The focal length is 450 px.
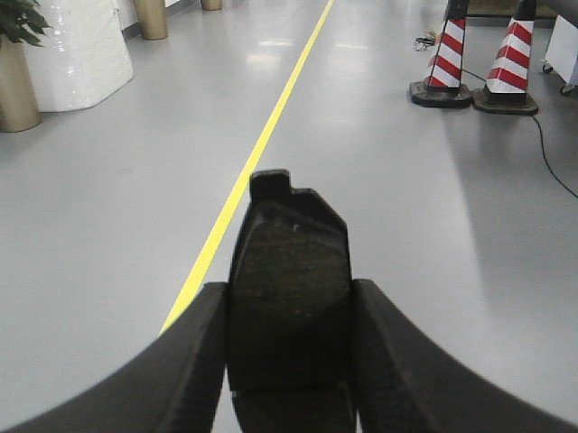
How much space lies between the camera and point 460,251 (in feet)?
5.52

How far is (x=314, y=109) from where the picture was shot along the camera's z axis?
281.1 centimetres

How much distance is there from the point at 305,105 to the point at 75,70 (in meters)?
1.41

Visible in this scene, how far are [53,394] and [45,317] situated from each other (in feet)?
1.00

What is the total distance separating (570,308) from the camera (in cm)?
144.9

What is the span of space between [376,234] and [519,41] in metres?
1.67

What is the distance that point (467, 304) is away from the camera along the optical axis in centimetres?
146.4

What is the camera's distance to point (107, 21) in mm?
2931

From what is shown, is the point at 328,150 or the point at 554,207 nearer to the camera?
the point at 554,207

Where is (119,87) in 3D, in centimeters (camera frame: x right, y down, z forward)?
(-117.6, -80.8, 314.6)

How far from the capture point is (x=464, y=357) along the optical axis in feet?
4.25

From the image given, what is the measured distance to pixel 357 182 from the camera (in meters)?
2.09

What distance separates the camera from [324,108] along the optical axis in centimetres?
282.3

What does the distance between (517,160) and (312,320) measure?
7.991 feet

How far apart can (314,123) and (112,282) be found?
60.22 inches

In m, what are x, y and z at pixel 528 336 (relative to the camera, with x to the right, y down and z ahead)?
(0.729, 0.409, 1.357)

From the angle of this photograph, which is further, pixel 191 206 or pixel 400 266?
pixel 191 206

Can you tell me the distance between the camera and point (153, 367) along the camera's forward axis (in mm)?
85

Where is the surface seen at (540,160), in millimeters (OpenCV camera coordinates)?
(1267, -210, 2249)

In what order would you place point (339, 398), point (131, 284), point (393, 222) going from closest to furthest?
point (339, 398) < point (131, 284) < point (393, 222)

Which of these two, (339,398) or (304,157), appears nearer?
(339,398)

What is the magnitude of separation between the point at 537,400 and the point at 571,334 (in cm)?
29.4

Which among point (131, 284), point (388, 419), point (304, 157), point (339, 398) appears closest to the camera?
point (388, 419)
